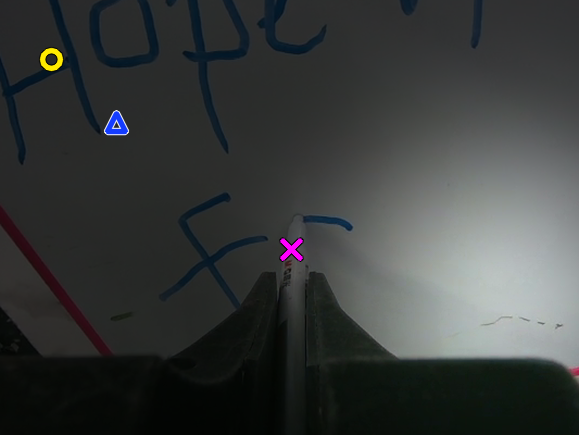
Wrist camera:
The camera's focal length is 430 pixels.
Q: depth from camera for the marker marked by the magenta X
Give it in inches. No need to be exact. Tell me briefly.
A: Roughly 6 inches from the viewpoint.
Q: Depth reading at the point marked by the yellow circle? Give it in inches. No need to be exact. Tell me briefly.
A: Looks like 6 inches.
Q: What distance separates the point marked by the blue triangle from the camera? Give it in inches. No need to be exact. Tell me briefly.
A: That's 7 inches.
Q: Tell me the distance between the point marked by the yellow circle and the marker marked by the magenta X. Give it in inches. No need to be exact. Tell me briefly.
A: It comes to 4 inches.
